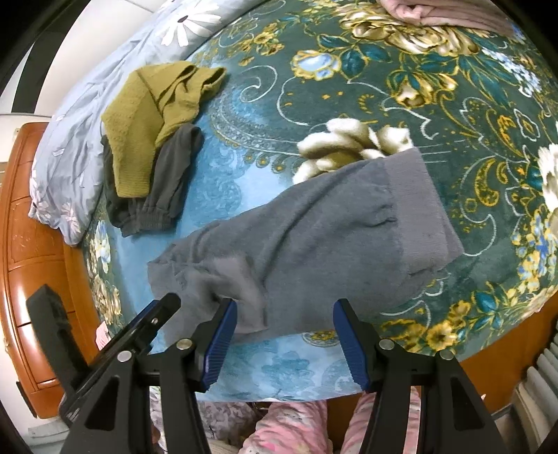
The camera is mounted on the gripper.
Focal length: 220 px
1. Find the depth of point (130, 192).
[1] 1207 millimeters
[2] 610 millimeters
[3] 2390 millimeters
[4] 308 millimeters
[4]
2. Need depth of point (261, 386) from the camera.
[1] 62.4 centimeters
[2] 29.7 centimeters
[2]
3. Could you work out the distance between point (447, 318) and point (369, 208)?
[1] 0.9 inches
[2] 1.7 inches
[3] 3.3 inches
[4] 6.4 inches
[4]
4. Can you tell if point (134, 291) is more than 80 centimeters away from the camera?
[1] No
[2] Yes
[1]
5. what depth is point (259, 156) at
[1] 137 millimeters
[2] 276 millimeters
[2]
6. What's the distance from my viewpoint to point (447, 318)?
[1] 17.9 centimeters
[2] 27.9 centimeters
[1]
